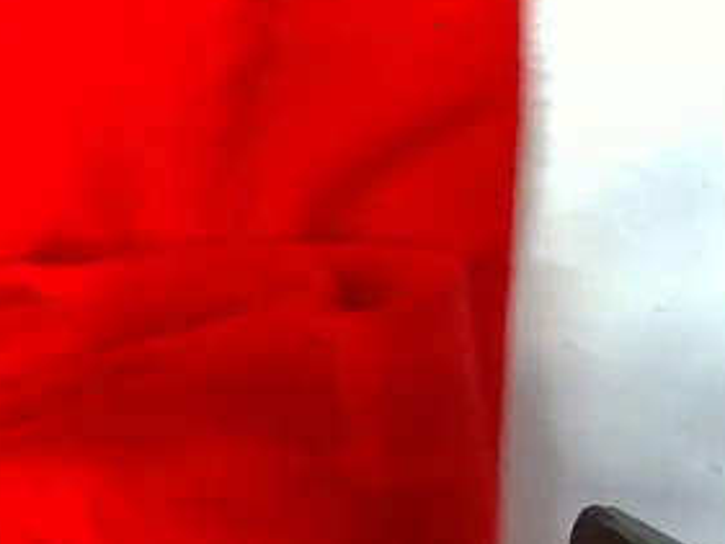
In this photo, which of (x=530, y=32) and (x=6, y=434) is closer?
(x=530, y=32)

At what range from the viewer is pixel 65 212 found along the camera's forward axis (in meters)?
0.198

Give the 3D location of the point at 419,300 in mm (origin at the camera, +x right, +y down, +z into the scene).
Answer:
(10, 5, 178)

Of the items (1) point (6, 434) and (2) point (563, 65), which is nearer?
(2) point (563, 65)

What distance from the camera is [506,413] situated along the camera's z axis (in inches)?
7.29

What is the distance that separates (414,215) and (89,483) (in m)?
0.082

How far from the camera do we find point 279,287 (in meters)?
0.184

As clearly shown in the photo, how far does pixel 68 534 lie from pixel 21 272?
5.4 cm

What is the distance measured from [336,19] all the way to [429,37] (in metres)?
0.017

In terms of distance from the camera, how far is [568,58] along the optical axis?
0.177 metres

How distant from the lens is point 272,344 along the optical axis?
18.1 centimetres

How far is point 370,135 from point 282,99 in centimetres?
1.7

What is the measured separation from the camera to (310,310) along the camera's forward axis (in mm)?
179

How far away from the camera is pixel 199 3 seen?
188mm

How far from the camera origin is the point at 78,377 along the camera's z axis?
0.193m

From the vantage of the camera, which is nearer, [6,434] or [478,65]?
[478,65]

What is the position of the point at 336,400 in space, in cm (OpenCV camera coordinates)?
(-0.5, 2.3, 18.0)

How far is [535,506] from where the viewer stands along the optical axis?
0.608 ft

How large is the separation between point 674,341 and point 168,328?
0.297ft

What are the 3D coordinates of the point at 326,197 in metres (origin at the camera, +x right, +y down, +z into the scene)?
(-0.007, -0.013, 0.185)
